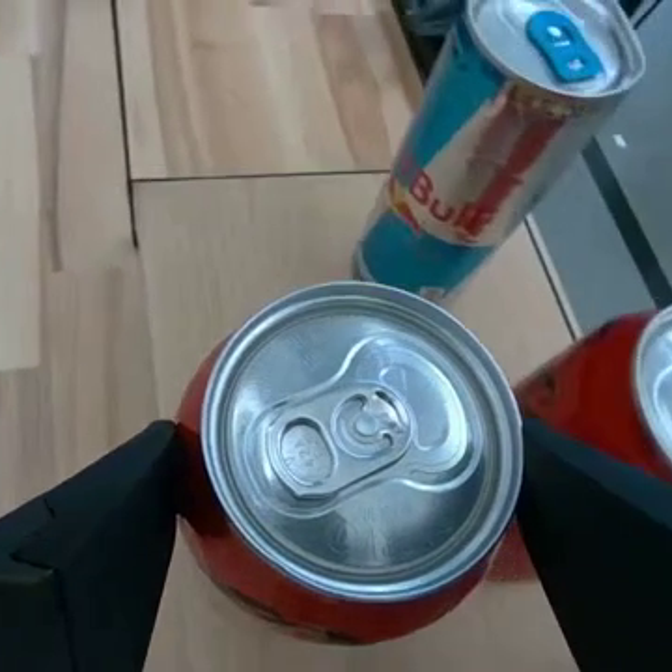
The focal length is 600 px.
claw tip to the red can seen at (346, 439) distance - 14 mm
